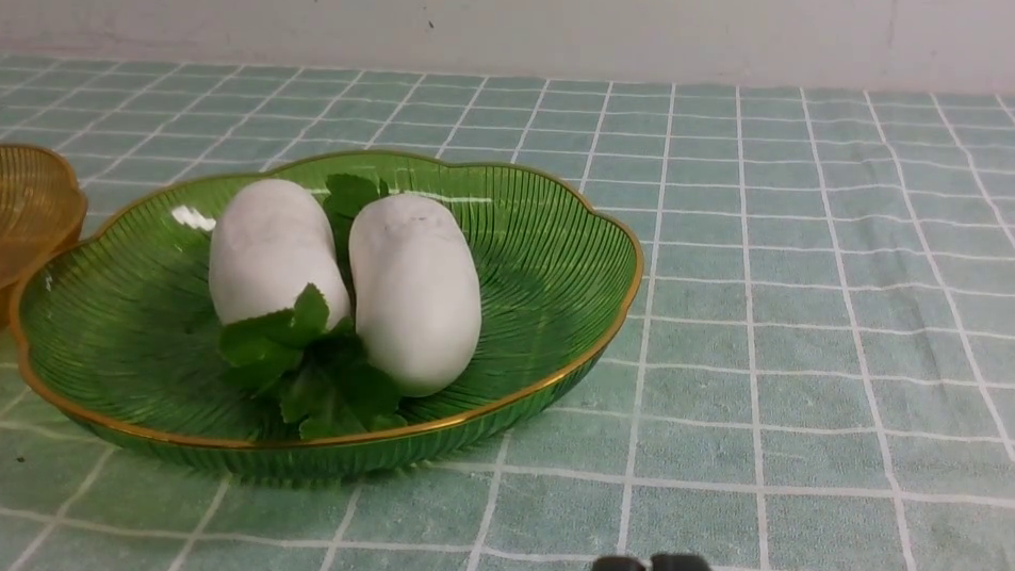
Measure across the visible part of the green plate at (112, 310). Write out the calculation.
Physical size ~ 23.7 cm
Opposite edges: (21, 373), (642, 260)
Size in the image = sqrt((642 - 21)**2 + (373 - 260)**2) = 631 px
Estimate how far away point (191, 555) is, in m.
0.322
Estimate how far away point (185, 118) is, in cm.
65.9
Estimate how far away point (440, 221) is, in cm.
41.0
